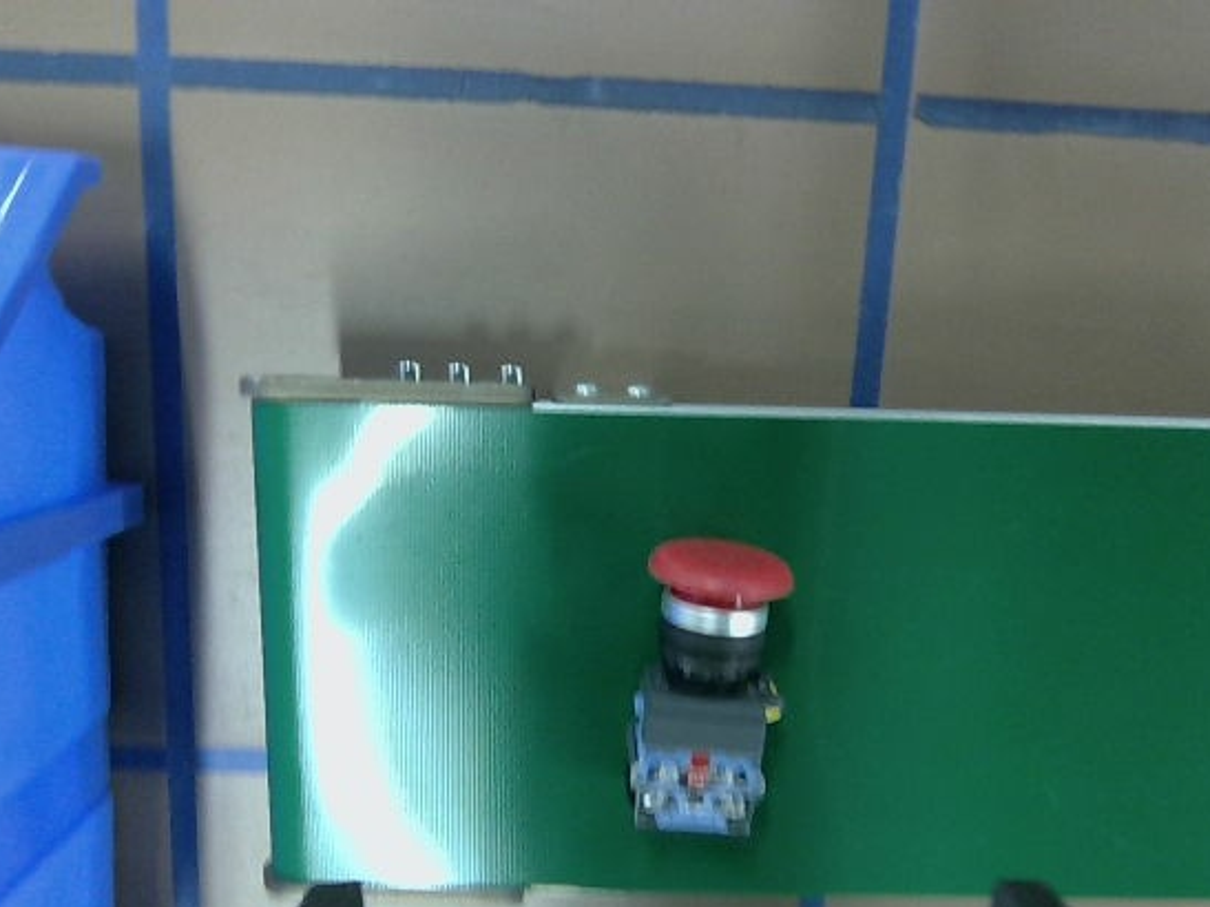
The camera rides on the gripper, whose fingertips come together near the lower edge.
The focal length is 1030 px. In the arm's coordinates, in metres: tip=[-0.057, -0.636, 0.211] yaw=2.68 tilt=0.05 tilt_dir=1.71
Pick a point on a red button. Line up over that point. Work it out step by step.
Red button: at (717, 574)
Where the gripper would land: (640, 657)
Offset right in the image ≈ 0.021 m
Offset up in the image ≈ 0.027 m
Image right, in the arm's axes = (cos(yaw), sin(yaw)) = (cos(2.68), sin(2.68)) = (-0.895, 0.445)
Image up, in the arm's axes = (-sin(yaw), cos(yaw)) = (-0.445, -0.895)
Move = offset right × image right + offset up × image up = 0.021 × (-0.895, 0.445) + 0.027 × (-0.445, -0.895) = (-0.031, -0.015) m
Goal = tip + move = (-0.057, -0.636) + (-0.031, -0.015) = (-0.088, -0.651) m
Distance to move = √((-0.031)² + (-0.015)²) = 0.034 m
Lined up before the move (within 0.02 m)? 0.034 ≥ 0.02, so no
